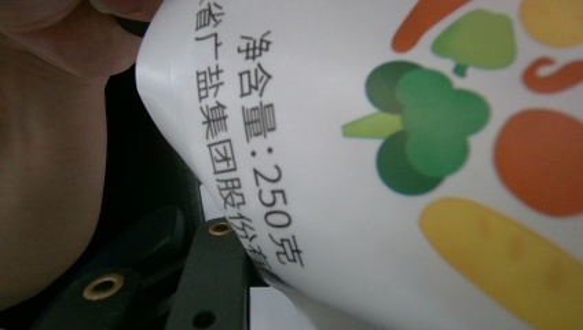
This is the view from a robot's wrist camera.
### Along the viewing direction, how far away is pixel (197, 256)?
It's about 8.4 cm away.

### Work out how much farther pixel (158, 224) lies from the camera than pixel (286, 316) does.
11.6 cm, approximately.

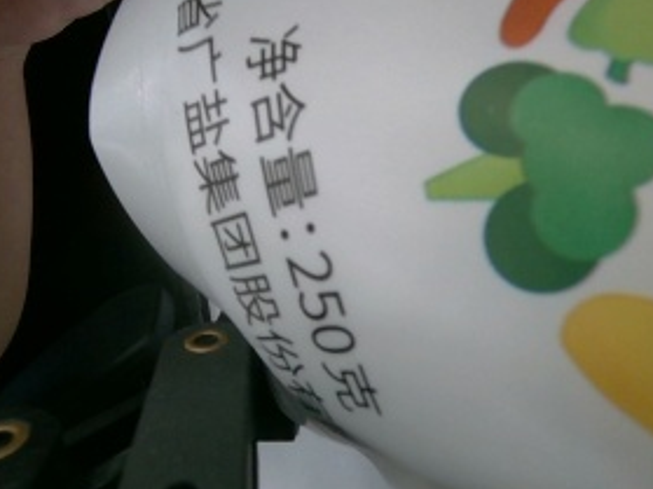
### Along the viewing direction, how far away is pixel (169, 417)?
It's about 7.8 cm away.

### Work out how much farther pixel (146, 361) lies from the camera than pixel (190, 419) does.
22.1 cm, approximately.

